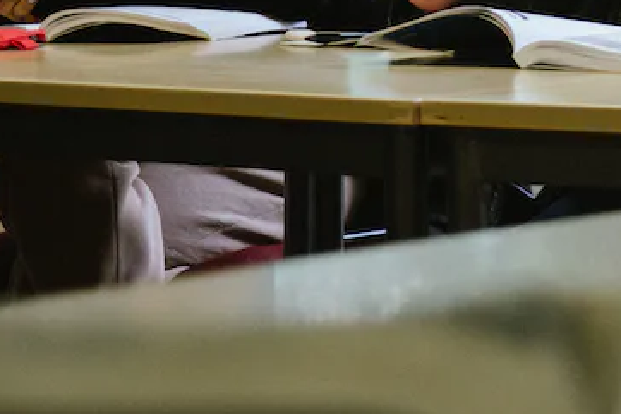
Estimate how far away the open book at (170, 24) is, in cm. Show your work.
Endpoints: (40, 27), (298, 24)
Actual size ≈ 28.2 cm
Size in pixels = √((298 − 40)² + (27 − 24)²) = 258 px
Focal length ≈ 3950 px
Depth = focal length × actual size / size in pixels = 3950 × 28.2 / 258 = 431.7 cm
